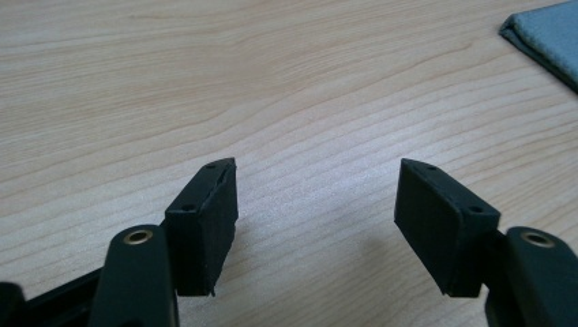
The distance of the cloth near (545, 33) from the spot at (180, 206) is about 232 millimetres.
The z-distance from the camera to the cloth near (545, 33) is 180 millimetres.
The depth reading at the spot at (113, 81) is 150 millimetres.
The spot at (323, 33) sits 181 millimetres from the camera.
